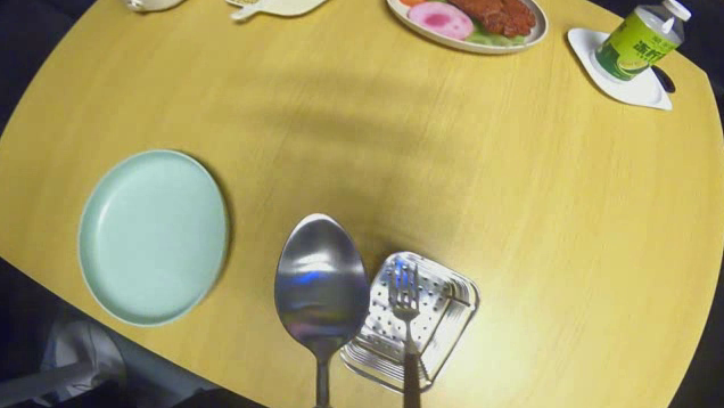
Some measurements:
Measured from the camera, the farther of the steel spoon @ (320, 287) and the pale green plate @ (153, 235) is the pale green plate.
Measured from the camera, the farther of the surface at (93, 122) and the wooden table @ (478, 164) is the surface at (93, 122).
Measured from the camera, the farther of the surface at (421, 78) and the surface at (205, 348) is the surface at (421, 78).
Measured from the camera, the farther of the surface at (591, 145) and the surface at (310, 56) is the surface at (310, 56).
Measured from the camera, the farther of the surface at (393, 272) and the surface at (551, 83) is the surface at (551, 83).
